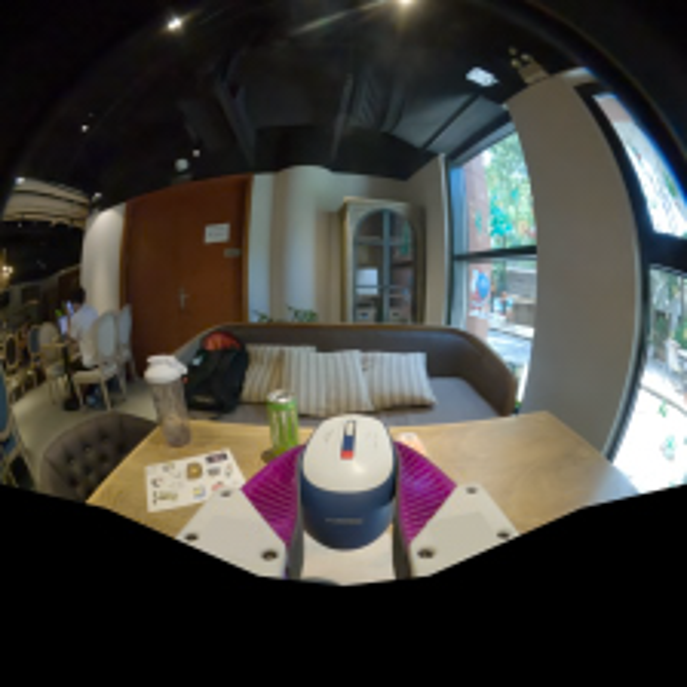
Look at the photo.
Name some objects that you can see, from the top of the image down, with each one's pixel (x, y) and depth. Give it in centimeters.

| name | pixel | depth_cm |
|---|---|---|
| glass door cabinet | [381, 240] | 260.7 |
| brown wooden door | [179, 286] | 274.7 |
| beige dining chair | [124, 320] | 225.7 |
| striped pillow | [265, 363] | 146.9 |
| clear plastic bottle | [164, 372] | 47.7 |
| gray sofa | [467, 378] | 141.8 |
| striped pillow | [394, 378] | 131.5 |
| black backpack | [213, 381] | 123.0 |
| striped pillow | [323, 384] | 128.4 |
| green can | [283, 409] | 47.7 |
| white sticker sheet | [179, 483] | 39.6 |

